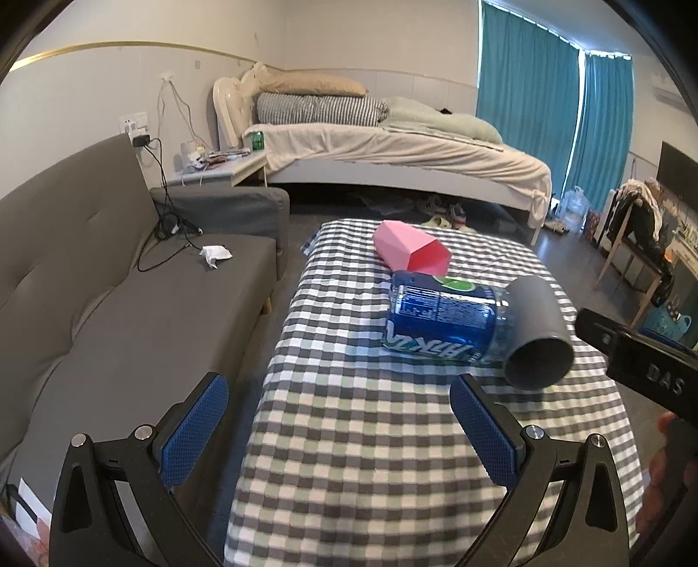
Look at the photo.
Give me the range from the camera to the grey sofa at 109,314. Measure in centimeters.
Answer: 52.6
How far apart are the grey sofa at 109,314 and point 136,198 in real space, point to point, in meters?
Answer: 0.427
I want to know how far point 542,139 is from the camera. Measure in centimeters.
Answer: 214.5
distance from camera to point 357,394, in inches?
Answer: 8.0
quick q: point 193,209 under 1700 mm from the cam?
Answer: Yep.
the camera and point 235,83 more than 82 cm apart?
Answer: Yep.
